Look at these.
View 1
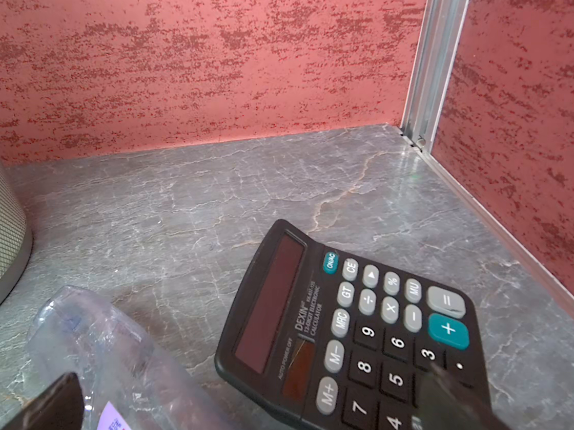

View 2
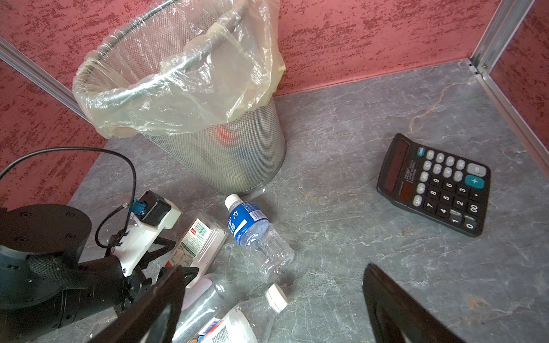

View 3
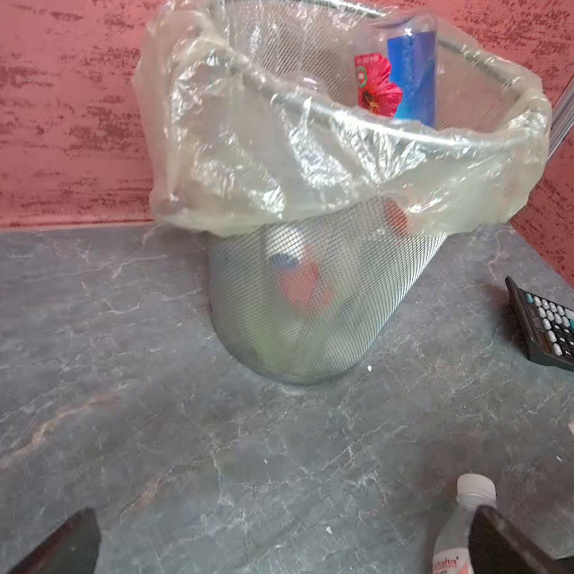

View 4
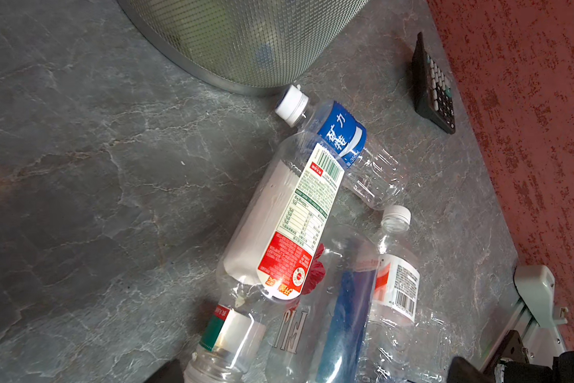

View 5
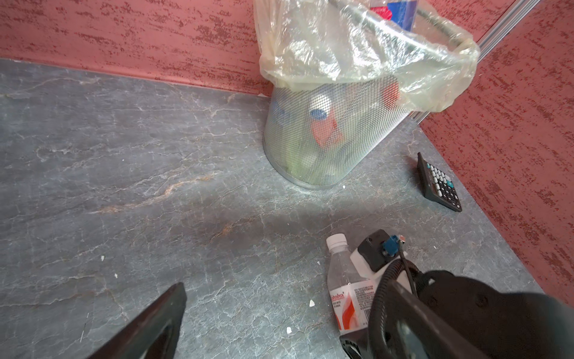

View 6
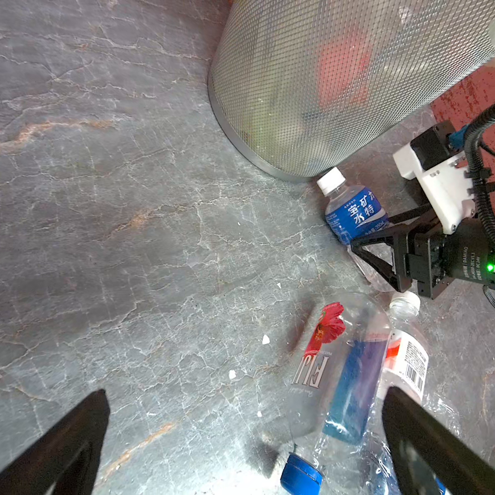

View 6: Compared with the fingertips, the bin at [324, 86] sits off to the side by three inches to the right.
